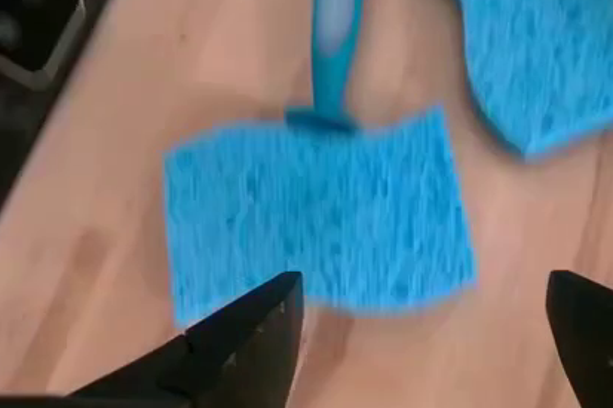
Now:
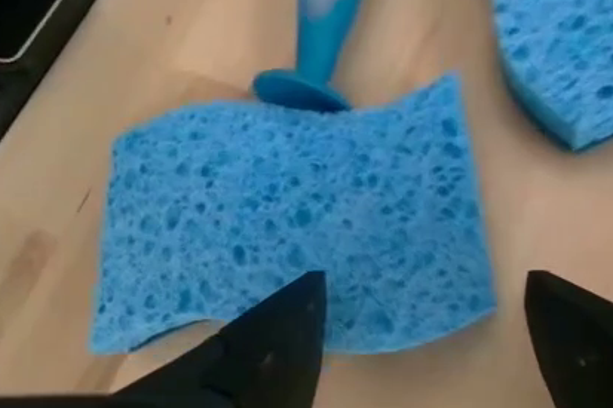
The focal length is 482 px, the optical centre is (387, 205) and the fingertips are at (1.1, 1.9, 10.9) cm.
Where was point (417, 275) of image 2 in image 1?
[422, 258]
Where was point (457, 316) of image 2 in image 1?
[453, 286]
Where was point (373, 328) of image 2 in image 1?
[394, 295]
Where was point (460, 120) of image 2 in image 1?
[446, 139]
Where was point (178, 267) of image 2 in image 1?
[240, 258]
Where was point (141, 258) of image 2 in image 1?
[207, 252]
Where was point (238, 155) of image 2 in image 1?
[275, 169]
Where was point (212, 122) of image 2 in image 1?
[250, 143]
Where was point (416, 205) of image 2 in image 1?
[418, 205]
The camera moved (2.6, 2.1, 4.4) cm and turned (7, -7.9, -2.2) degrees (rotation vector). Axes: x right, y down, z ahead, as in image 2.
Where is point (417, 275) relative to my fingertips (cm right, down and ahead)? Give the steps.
In image 1: (422, 258)
Lens distortion: small
With the camera's turn undone = (422, 258) rotated by (-7, 7.9, 2.2) degrees = (488, 323)
Parallax in x = 488 - 417 = 71 px
Pixels from centre = 488 - 387 = 101 px
Depth = (focal length × move right - pixels from centre × move ahead) / parallax = (482 × 2.6 - 101 × 4.4) / 71 = (1253.2 - 444.4) / 71 = 808.8 / 71 = 11.4 cm
Right of the camera = (x - centre x) × depth / focal length = (417 - 387) × 11.4 / 482 = 0.7 cm
Down from the camera = (y - centre y) × depth / focal length = (275 - 205) × 11.4 / 482 = 1.7 cm
From the fingertips = (right, down, depth) - fingertips = (0.7, 1.7, 11.4) - (1.1, 1.9, 10.9) = (-0.4, -0.2, 0.5) cm
Between the fingers? maybe
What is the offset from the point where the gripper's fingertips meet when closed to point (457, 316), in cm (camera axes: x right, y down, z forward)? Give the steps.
In image 1: (453, 286)
Lens distortion: small
With the camera's turn undone = (453, 286) rotated by (-7, 7.9, 2.2) degrees = (521, 356)
Parallax in x = 521 - 457 = 64 px
Pixels from centre = 521 - 387 = 134 px
Depth = (focal length × move right - pixels from centre × move ahead) / parallax = (482 × 2.6 - 134 × 4.4) / 64 = (1253.2 - 589.6) / 64 = 663.6 / 64 = 10.4 cm
Right of the camera = (x - centre x) × depth / focal length = (457 - 387) × 10.4 / 482 = 1.5 cm
Down from the camera = (y - centre y) × depth / focal length = (316 - 205) × 10.4 / 482 = 2.4 cm
From the fingertips = (right, down, depth) - fingertips = (1.5, 2.4, 10.4) - (1.1, 1.9, 10.9) = (0.4, 0.5, -0.5) cm
Between the fingers? yes
